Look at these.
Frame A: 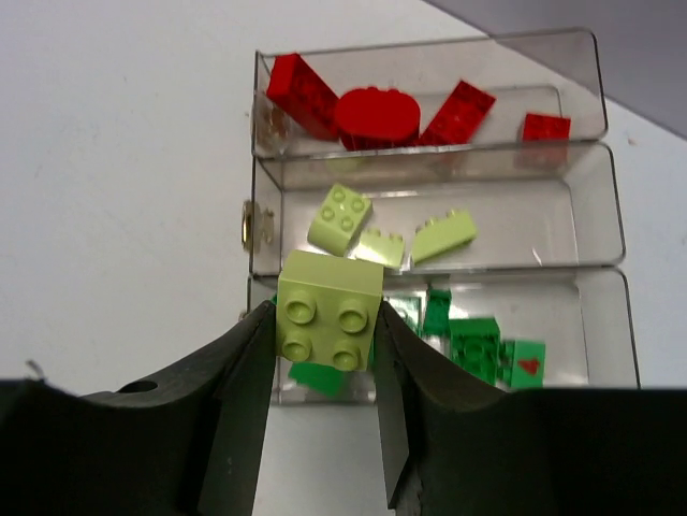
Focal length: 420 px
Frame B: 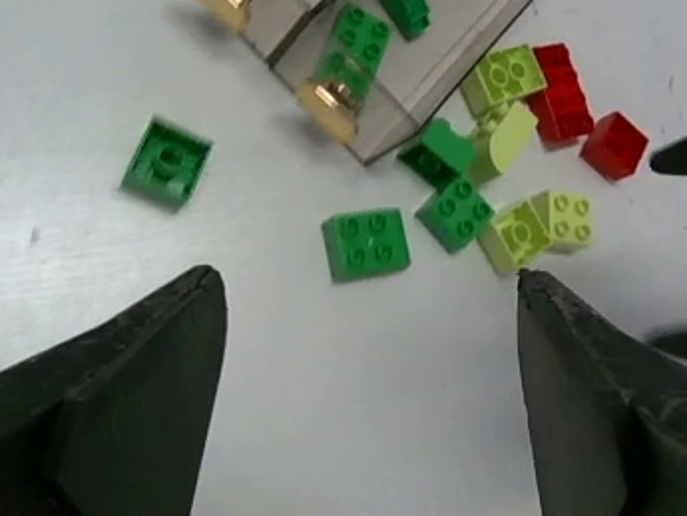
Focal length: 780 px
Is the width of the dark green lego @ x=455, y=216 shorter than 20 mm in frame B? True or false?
False.
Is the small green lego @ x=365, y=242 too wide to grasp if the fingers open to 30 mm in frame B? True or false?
True.
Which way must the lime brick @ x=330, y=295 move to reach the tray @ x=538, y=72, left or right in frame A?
Right.
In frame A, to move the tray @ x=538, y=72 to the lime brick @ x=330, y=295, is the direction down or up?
Down.
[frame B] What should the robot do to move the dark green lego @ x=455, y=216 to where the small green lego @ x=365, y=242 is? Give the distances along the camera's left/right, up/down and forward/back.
50 mm to the left, 13 mm down, 30 mm back.
